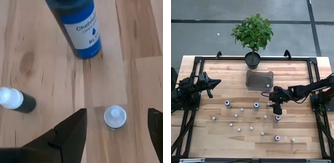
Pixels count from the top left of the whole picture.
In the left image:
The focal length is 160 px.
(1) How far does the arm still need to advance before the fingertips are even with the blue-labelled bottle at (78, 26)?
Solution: 3.8 centimeters
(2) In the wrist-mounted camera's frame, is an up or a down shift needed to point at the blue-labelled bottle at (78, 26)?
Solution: up
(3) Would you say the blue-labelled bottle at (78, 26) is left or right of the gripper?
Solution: left
